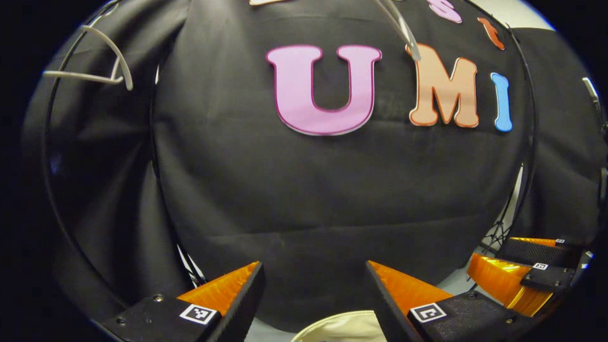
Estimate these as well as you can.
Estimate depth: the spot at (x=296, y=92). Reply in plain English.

In this image, the depth of the spot at (x=296, y=92) is roughly 477 mm.

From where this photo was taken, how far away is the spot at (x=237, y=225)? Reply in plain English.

The distance between the lens and the spot at (x=237, y=225) is 530 mm.

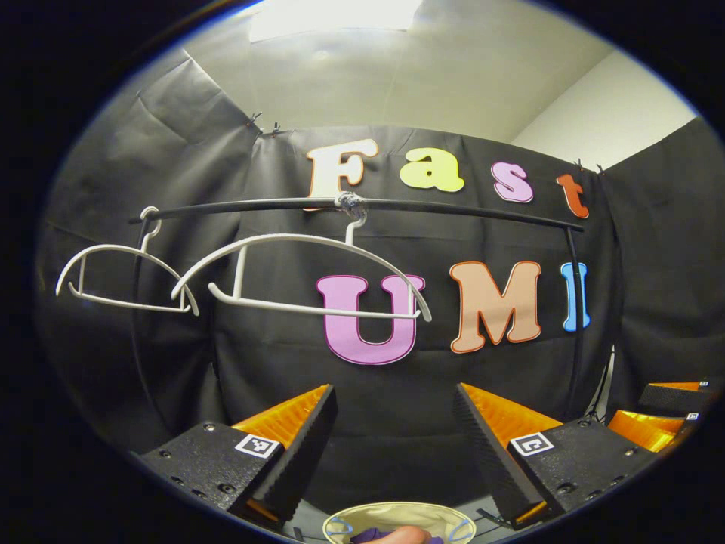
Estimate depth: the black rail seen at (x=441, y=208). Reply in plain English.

In this image, the depth of the black rail seen at (x=441, y=208) is roughly 338 mm.

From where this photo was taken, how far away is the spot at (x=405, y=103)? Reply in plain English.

The distance between the lens and the spot at (x=405, y=103) is 1468 mm.

